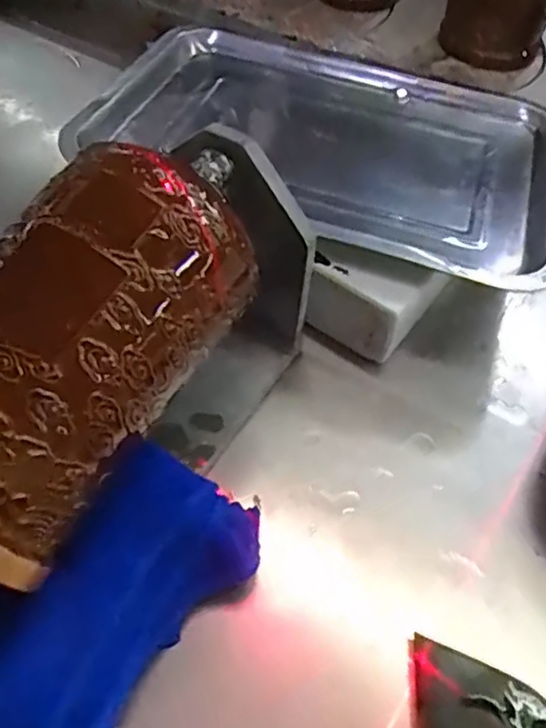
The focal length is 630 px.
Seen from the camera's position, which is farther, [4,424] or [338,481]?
[338,481]

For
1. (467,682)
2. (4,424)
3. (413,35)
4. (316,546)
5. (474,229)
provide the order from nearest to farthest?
(4,424)
(467,682)
(316,546)
(474,229)
(413,35)

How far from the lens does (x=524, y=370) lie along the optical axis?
14.50 inches

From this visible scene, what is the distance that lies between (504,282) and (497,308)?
3.00 inches

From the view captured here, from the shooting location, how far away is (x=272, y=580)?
294 millimetres

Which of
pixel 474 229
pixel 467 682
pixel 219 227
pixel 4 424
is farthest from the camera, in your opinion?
pixel 474 229

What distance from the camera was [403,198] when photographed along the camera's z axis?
38.7 cm

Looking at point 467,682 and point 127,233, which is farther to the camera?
point 467,682

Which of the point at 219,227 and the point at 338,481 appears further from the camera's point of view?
the point at 338,481

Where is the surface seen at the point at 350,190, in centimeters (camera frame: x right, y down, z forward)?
(4.8, -10.8, 37.8)

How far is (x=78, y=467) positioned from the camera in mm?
218

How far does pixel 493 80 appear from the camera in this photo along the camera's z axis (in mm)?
492

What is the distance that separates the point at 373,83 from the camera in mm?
435

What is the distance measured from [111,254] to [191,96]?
0.257 m

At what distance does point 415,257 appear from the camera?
332mm

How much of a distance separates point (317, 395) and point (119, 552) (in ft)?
0.471

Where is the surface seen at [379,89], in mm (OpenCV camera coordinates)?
(77, -199, 434)

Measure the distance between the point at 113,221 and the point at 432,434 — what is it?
208 mm

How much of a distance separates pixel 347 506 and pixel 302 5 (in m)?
0.461

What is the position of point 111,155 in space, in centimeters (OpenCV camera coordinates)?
(-6.2, -8.0, 23.5)

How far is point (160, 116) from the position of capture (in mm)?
422

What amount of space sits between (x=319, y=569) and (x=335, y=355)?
11.8cm

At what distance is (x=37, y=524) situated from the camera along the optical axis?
213 millimetres
